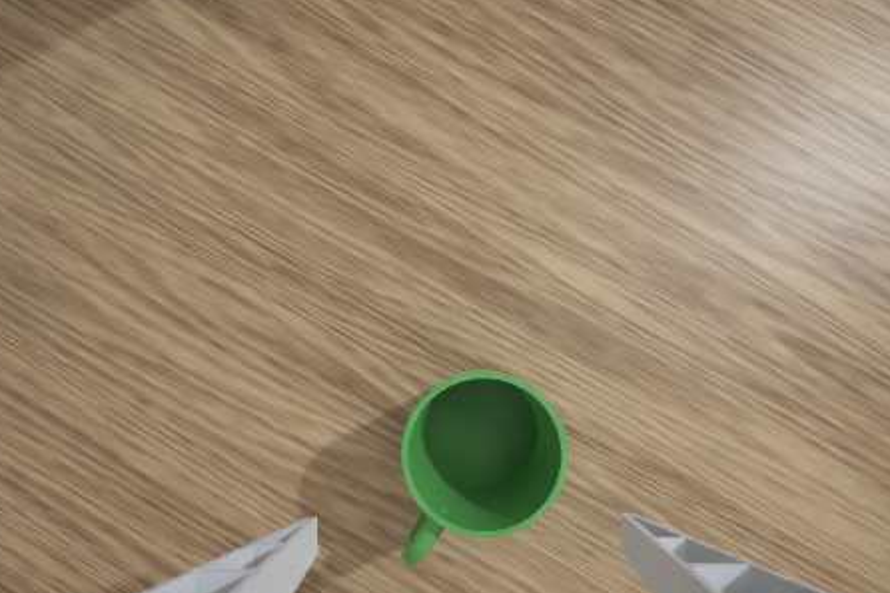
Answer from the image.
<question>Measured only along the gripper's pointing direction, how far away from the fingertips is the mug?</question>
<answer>160mm</answer>
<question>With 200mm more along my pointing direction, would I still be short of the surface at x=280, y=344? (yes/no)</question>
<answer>no</answer>
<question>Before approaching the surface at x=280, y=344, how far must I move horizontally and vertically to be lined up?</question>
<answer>116mm to the left and 58mm up</answer>
